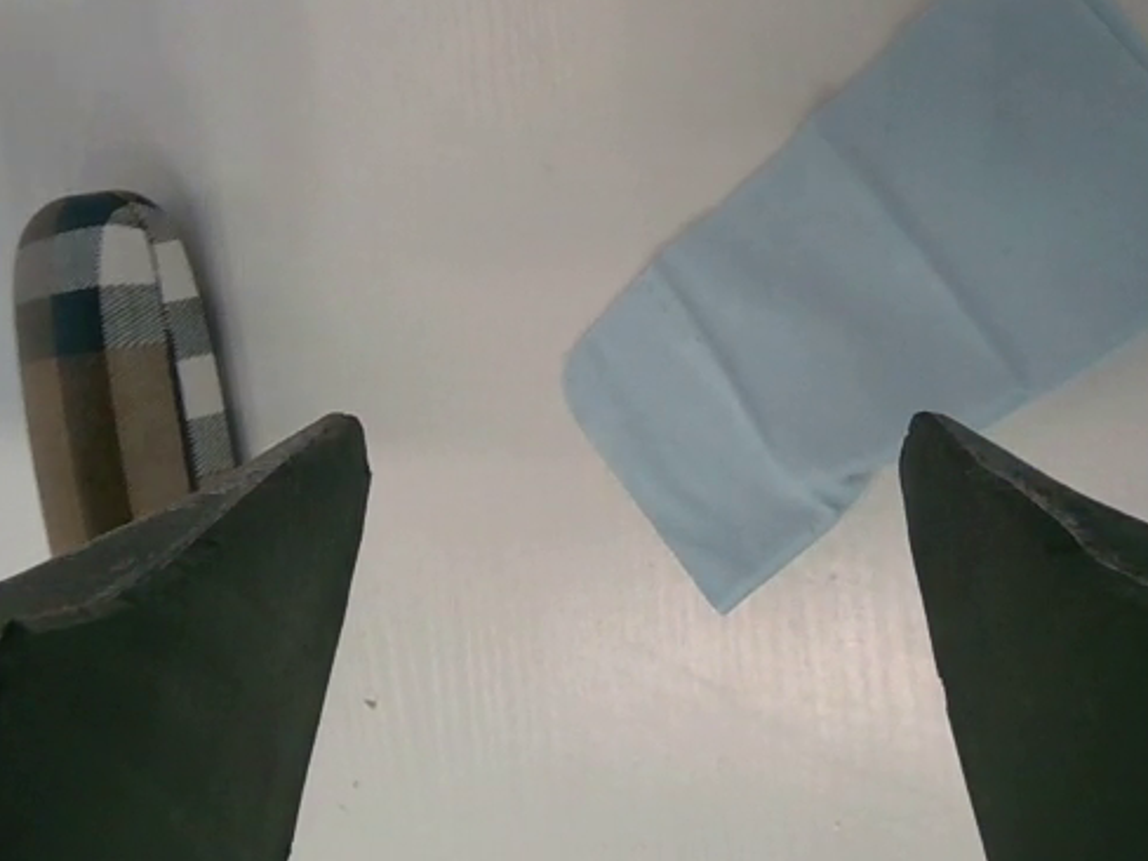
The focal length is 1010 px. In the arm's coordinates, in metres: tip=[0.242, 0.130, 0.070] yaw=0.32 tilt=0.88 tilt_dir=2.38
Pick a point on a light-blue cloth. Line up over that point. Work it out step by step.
Light-blue cloth: pixel (1000, 208)
Going straight down, the gripper lands at: (795, 361)
Error right in the image ≈ 0.039 m
Error up in the image ≈ 0.031 m
Image right, in the arm's axes = (cos(yaw), sin(yaw)) = (cos(0.32), sin(0.32)) = (0.949, 0.315)
Image up, in the arm's axes = (-sin(yaw), cos(yaw)) = (-0.315, 0.949)
Move = error right · image right + error up · image up = 0.039 · (0.949, 0.315) + 0.031 · (-0.315, 0.949) = (0.027, 0.042) m
Goal = tip + move = (0.242, 0.130) + (0.027, 0.042) = (0.269, 0.172) m
Distance to move = √(0.027² + 0.042²) = 0.050 m
Lined up to begin with (within 0.02 m)? 0.050 ≥ 0.02, so no
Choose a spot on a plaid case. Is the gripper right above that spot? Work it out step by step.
Plaid case: pixel (121, 375)
Going straight down, the gripper lands at: (795, 361)
Error right in the image ≈ -0.173 m
Error up in the image ≈ -0.014 m
Image right, in the arm's axes = (cos(yaw), sin(yaw)) = (cos(0.32), sin(0.32)) = (0.949, 0.315)
Image up, in the arm's axes = (-sin(yaw), cos(yaw)) = (-0.315, 0.949)
Move = error right · image right + error up · image up = -0.173 · (0.949, 0.315) + (-0.014) · (-0.315, 0.949) = (-0.160, -0.068) m
Goal = tip + move = (0.242, 0.130) + (-0.160, -0.068) = (0.082, 0.062) m
Distance to move = √((-0.160)² + (-0.068)²) = 0.174 m
Lined up (within 0.02 m)? 0.174 ≥ 0.02, so no
